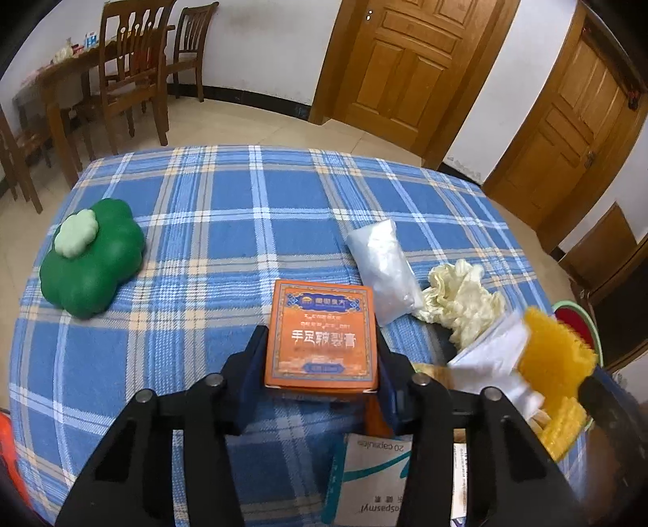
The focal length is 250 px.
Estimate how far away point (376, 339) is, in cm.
10.3
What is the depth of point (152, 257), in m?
0.145
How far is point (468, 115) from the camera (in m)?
1.150
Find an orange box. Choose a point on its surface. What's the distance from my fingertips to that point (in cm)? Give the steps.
Where the fingertips would meet: pixel (320, 333), depth ≈ 13.1 cm
Orange box: pixel (322, 326), depth ≈ 9.9 cm
Forward = object depth - fingertip depth = 9.9 - 13.1 = -3.2 cm
Right of the fingertips ≈ 0.1 cm
Down from the fingertips ≈ -1.1 cm
Total distance = sqrt(forward^2 + right^2 + down^2) = sqrt((-3.2)^2 + 0.1^2 + (-1.1)^2) = 3.4 cm
